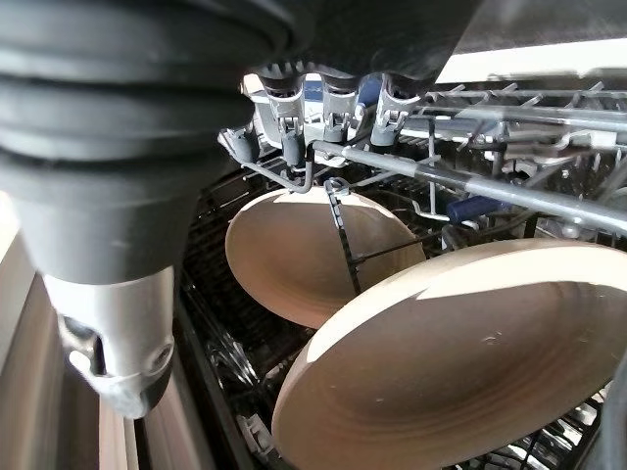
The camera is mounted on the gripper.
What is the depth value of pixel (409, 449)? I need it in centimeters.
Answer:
around 25.6 centimeters
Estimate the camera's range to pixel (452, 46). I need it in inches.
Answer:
around 3.4 inches
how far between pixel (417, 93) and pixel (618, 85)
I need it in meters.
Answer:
around 0.069 meters
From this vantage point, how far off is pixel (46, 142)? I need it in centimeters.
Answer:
around 5.1 centimeters
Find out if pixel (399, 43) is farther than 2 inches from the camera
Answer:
yes
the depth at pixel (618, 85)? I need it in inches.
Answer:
around 4.3 inches
